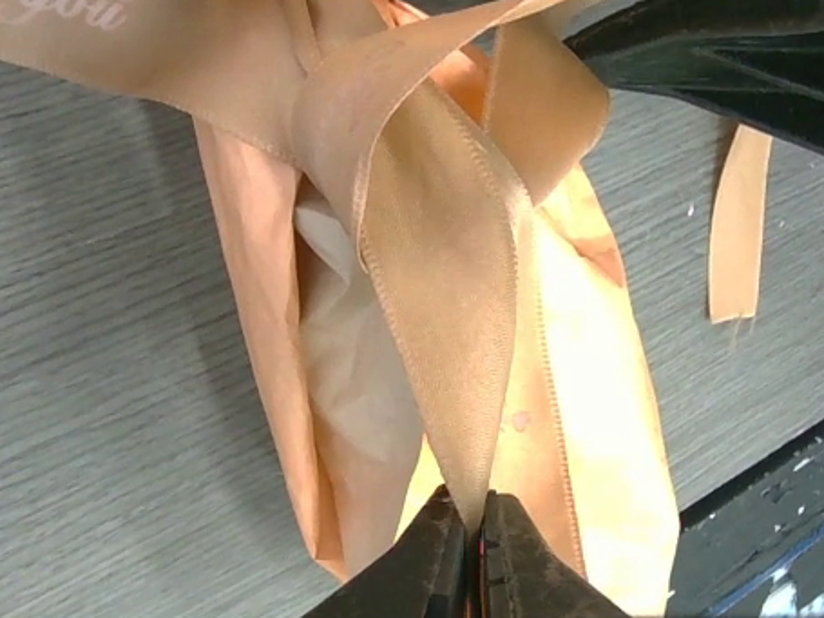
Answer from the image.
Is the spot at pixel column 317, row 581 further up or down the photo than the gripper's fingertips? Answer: down
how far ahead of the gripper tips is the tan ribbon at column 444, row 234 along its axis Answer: 1.7 centimeters
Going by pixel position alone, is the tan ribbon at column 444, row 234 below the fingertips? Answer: no
